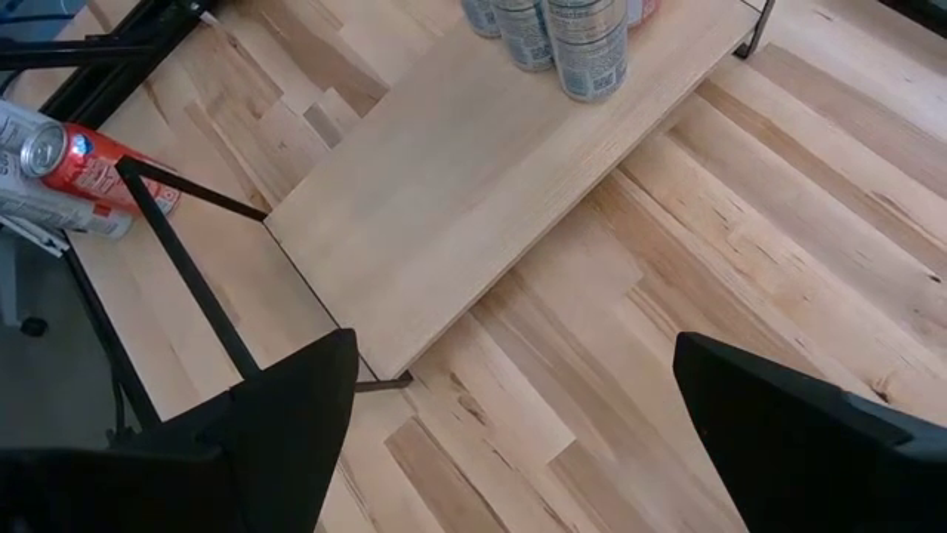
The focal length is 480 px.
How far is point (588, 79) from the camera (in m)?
0.346
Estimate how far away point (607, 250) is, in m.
0.396
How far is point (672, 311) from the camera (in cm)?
37.3
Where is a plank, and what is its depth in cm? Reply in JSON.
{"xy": [475, 156], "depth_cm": 39.6}
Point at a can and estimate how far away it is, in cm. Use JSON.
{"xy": [586, 22], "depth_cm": 28.7}
